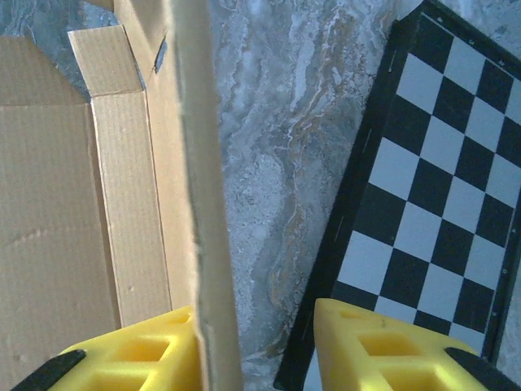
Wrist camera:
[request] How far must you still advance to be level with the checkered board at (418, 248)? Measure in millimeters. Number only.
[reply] 147
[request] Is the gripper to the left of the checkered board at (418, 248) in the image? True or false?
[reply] True.
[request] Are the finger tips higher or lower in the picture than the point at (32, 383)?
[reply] Higher.
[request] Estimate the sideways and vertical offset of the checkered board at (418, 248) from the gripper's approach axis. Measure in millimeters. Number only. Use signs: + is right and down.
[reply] 129, 79
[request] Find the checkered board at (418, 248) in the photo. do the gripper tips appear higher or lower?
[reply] Lower.
